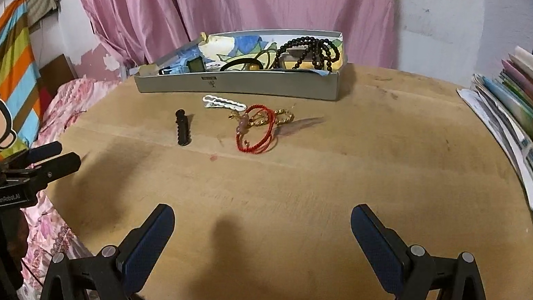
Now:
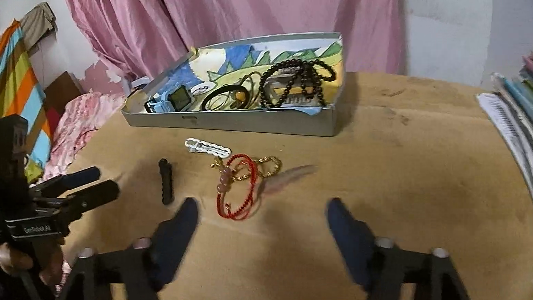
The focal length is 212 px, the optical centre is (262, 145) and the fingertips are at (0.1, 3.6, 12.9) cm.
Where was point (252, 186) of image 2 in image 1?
[270, 128]
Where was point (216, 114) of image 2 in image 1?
[237, 74]
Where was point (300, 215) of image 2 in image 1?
[312, 151]
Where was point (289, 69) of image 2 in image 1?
[301, 46]
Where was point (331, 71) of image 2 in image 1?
[336, 51]
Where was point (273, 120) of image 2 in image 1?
[288, 81]
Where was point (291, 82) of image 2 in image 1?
[304, 55]
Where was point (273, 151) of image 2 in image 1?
[285, 107]
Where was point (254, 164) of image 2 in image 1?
[272, 112]
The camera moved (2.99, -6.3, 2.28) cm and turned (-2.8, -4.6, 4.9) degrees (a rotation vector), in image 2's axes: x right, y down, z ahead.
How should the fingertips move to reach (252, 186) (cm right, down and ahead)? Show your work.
Same point in image 1: (270, 128)
Lens distortion: small
Without the rotation = (270, 128) rotated by (2.8, 4.6, -4.9) degrees = (285, 116)
Disparity in y = 116 − 186 = -70 px
Pixels from centre = 116 − 145 = -29 px
Depth = (focal length × move down − pixels from centre × move ahead) / disparity = (212 × (-6.3) − (-29) × 2.28) / (-70) = (-1335.6 − (-66.12)) / (-70) = -1269.48 / (-70) = 18.1 cm
Right of the camera = (x − centre x) × depth / focal length = (252 − 262) × 18.1 / 212 = -0.9 cm
Down from the camera = (y − centre y) × depth / focal length = (186 − 145) × 18.1 / 212 = 3.5 cm
Offset = (right, down, depth) − fingertips = (-0.9, 3.5, 18.1) − (0.1, 3.6, 12.9) = (-1.0, -0.1, 5.2) cm
Between the fingers? no
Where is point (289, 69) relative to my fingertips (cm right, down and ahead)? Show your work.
Same point in image 1: (301, 46)
Lens distortion: too large to triangulate
Depth ≈ 20.3 cm
Right of the camera ≈ 2.7 cm
Down from the camera ≈ -7.7 cm
Offset = (right, down, depth) − fingertips = (2.7, -7.7, 20.3) − (0.1, 3.6, 12.9) = (2.6, -11.3, 7.4) cm
Between the fingers? no
